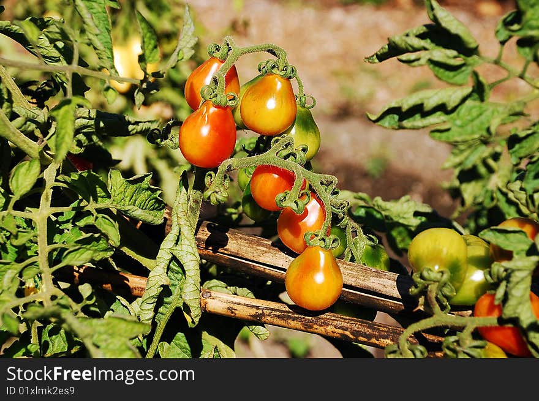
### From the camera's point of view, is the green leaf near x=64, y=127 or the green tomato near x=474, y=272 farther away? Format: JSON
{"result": "green tomato"}

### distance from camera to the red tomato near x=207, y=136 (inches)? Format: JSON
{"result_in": 17.8}

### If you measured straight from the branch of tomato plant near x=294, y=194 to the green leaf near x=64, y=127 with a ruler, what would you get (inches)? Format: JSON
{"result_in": 5.0}

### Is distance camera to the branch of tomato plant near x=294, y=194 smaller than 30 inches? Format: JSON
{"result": true}

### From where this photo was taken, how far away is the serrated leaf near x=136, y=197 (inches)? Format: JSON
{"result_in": 18.9}

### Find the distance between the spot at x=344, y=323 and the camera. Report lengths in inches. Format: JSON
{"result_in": 18.3}

